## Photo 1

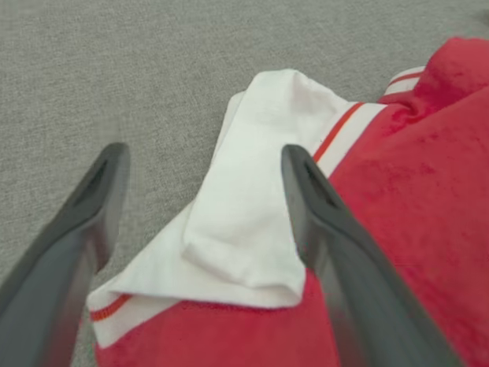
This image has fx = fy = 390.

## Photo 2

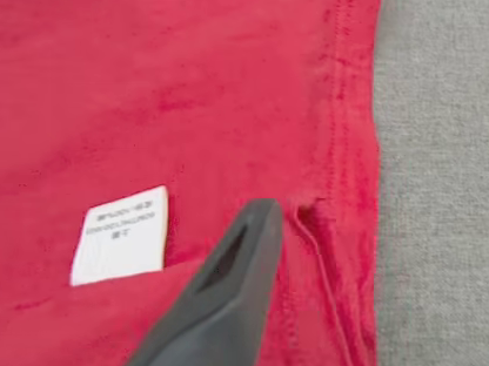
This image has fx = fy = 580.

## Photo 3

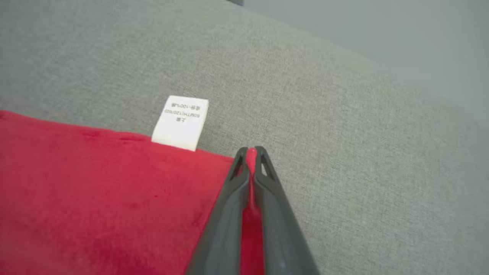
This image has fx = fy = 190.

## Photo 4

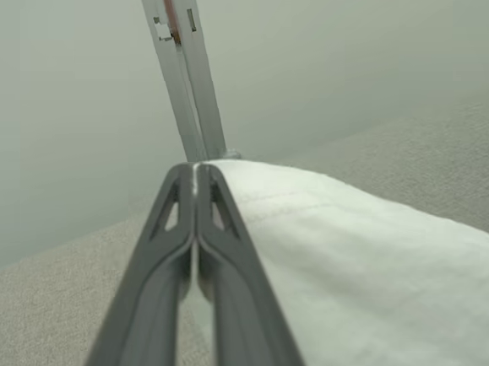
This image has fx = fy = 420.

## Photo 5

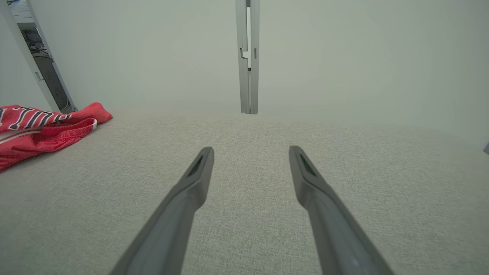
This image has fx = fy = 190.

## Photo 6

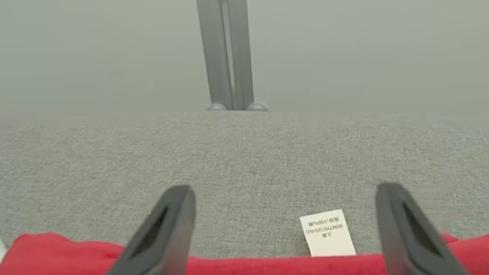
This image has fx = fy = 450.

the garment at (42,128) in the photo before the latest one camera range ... 36 cm
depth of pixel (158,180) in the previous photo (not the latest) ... 28 cm
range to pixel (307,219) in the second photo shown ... 17 cm
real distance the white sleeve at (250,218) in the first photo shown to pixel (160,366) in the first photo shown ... 6 cm
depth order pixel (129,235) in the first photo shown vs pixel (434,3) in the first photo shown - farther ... pixel (434,3) in the first photo shown
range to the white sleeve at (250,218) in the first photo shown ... 15 cm
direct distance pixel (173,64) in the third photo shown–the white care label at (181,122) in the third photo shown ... 10 cm
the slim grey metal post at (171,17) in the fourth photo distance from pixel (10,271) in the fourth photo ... 44 cm
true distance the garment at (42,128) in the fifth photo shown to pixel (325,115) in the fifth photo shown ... 85 cm
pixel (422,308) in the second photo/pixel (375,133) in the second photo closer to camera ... pixel (422,308) in the second photo
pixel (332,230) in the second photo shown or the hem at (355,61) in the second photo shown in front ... pixel (332,230) in the second photo shown
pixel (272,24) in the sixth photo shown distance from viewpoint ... 72 cm
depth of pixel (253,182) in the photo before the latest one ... 27 cm
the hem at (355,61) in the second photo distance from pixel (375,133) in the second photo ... 3 cm
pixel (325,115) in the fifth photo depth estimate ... 77 cm
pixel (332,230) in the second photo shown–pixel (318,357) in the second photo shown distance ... 4 cm
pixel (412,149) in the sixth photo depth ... 36 cm
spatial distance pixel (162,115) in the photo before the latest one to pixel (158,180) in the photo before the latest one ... 27 cm
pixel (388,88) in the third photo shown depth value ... 23 cm
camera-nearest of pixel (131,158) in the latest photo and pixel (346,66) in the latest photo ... pixel (131,158) in the latest photo
